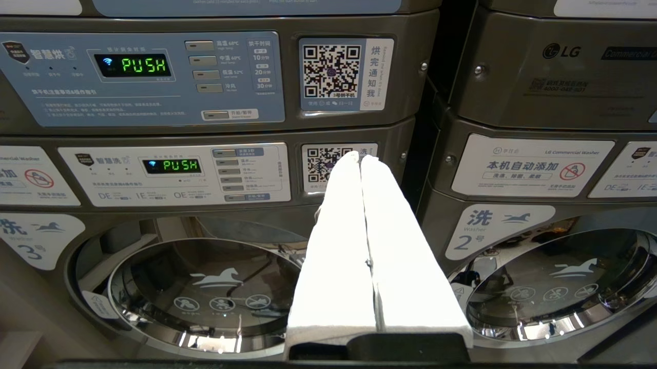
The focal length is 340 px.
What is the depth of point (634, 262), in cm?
68.9
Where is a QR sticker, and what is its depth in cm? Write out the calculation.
Pixel: (331, 60)
Edges: (303, 71), (359, 71)
Span in pixels = 359 − 303 = 56 px
Physical span ≈ 6.2 cm
Depth = focal length × physical span ÷ span in pixels = 340 × 6.2 ÷ 56 = 37.6 cm
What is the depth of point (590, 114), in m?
0.410
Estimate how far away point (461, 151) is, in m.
0.473
